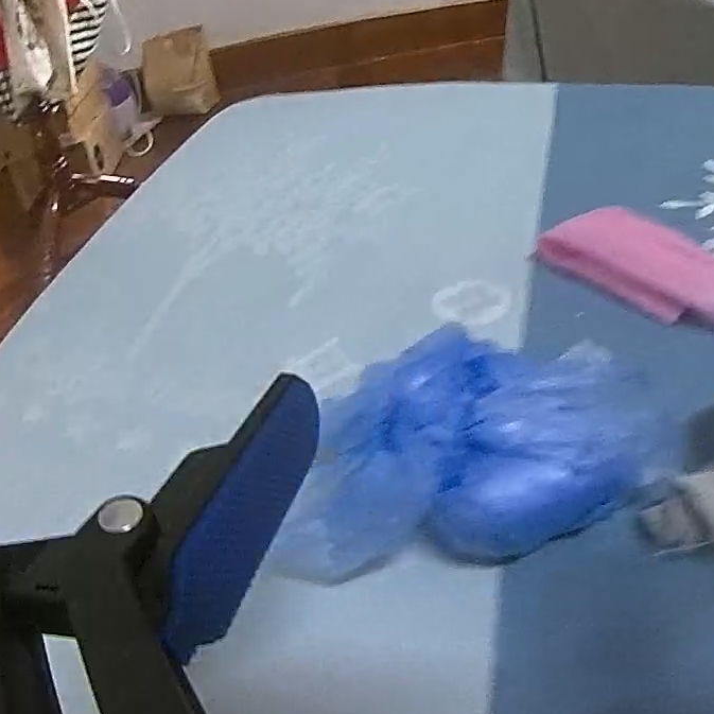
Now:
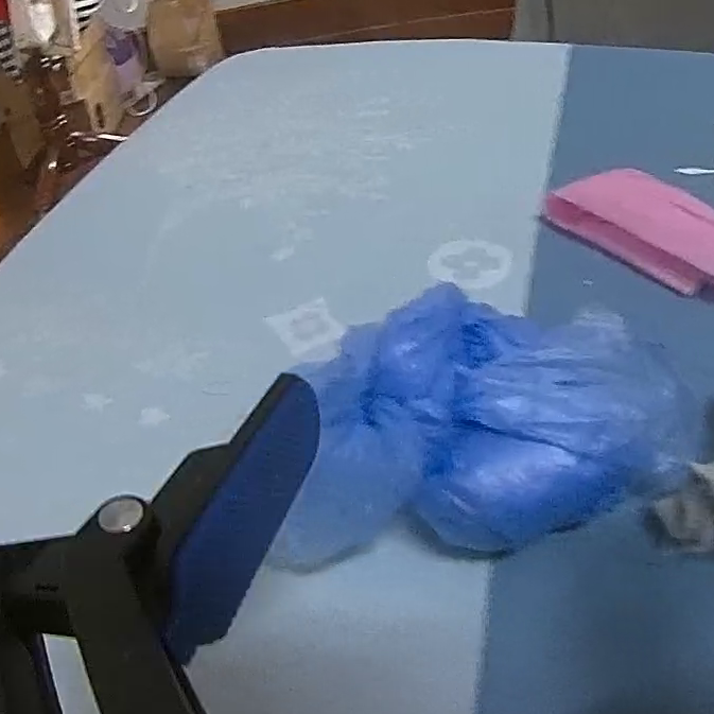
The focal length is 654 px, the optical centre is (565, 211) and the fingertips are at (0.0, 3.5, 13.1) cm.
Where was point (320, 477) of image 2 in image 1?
[347, 496]
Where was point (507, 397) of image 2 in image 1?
[509, 421]
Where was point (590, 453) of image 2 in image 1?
[583, 467]
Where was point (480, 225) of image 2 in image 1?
[479, 266]
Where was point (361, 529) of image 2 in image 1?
[384, 543]
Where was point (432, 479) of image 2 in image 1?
[445, 494]
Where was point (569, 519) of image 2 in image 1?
[568, 526]
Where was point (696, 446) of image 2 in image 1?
[678, 459]
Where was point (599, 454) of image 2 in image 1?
[592, 468]
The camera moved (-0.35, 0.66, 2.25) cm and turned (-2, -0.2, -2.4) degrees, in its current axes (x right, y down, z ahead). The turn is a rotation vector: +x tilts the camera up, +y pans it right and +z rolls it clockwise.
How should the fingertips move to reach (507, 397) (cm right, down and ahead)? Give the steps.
In image 1: (509, 421)
Lens distortion: small
With the camera's turn undone = (509, 421) rotated by (2, 0.2, 2.4) degrees = (504, 394)
Parallax in x = 504 − 507 = -3 px, too small to triangulate
Depth by eye ≈ 14.9 cm
Right of the camera ≈ -1.4 cm
Down from the camera ≈ 4.4 cm
From the fingertips = (right, down, depth) − fingertips = (-1.4, 4.4, 14.9) − (0.0, 3.5, 13.1) = (-1.4, 0.9, 1.8) cm
Between the fingers? no
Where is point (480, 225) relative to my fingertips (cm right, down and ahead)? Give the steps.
In image 1: (479, 266)
Lens distortion: small
With the camera's turn undone = (479, 266) rotated by (2, 0.2, 2.4) degrees = (480, 239)
Parallax in y = 239 − 225 = 14 px
Pixels from centre = 239 − 211 = 28 px
Depth = (focal length × move down − pixels from centre × move ahead) ÷ parallax = (654 × 0.66 − 28 × 2.25) ÷ 14 = (431.64 − 63) ÷ 14 = 368.64 ÷ 14 = 26.3 cm
Right of the camera = (x − centre x) × depth ÷ focal length = (480 − 565) × 26.3 ÷ 654 = -3.4 cm
Down from the camera = (y − centre y) × depth ÷ focal length = (225 − 211) × 26.3 ÷ 654 = 0.6 cm
From the fingertips = (right, down, depth) − fingertips = (-3.4, 0.6, 26.3) − (0.0, 3.5, 13.1) = (-3.4, -2.9, 13.2) cm
Between the fingers? no
